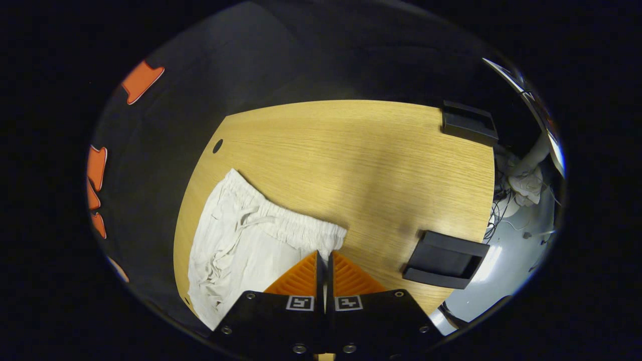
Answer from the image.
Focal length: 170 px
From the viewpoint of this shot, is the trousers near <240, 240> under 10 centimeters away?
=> no
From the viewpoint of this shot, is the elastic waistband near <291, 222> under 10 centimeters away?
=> no
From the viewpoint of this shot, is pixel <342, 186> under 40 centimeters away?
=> yes
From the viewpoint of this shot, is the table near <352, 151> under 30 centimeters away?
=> yes
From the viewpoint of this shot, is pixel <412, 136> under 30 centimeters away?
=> yes
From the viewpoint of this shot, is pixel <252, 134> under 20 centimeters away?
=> no
